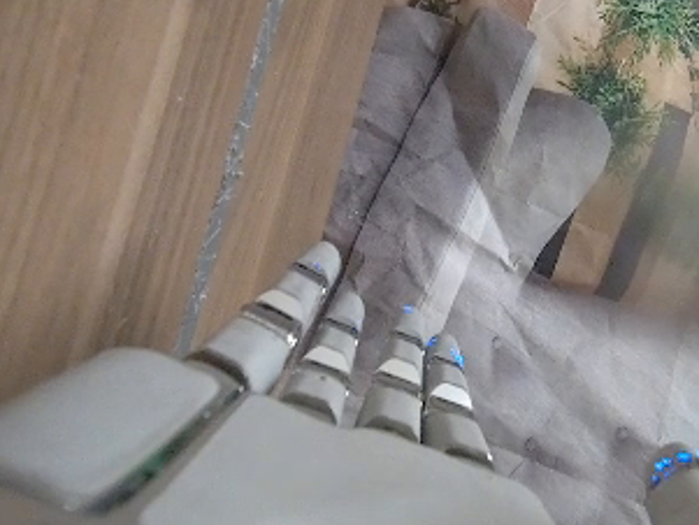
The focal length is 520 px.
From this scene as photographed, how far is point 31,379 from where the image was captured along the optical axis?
177mm

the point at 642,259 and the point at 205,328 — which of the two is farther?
the point at 642,259

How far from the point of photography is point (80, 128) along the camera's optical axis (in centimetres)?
17.3

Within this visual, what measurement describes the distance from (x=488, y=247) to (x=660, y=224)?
17.6cm

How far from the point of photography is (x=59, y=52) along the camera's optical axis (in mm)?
160

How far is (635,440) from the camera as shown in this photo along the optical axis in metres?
0.493

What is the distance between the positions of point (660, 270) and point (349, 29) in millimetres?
373

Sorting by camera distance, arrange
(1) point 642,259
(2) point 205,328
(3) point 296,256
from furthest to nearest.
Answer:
1. (1) point 642,259
2. (3) point 296,256
3. (2) point 205,328

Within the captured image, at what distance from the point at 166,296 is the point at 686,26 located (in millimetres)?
558

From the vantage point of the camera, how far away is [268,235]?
37.4 cm

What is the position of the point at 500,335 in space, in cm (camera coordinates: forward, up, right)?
(51.8, -7.1, 15.8)

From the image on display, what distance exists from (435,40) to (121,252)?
17.32 inches

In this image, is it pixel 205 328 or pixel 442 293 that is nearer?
pixel 205 328

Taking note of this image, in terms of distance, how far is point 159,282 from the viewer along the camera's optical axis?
0.240m

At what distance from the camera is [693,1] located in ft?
1.679

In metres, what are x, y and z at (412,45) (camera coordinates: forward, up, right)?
(0.557, 0.208, 0.070)

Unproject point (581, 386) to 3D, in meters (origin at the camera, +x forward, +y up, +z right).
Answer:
(0.508, -0.121, 0.245)

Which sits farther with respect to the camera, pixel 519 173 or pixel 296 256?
pixel 519 173

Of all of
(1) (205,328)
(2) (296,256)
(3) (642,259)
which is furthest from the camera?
(3) (642,259)

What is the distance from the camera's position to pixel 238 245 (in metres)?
0.322

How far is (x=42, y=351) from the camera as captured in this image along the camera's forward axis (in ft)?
0.592

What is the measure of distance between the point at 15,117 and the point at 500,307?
454 millimetres

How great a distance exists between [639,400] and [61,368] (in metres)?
0.519
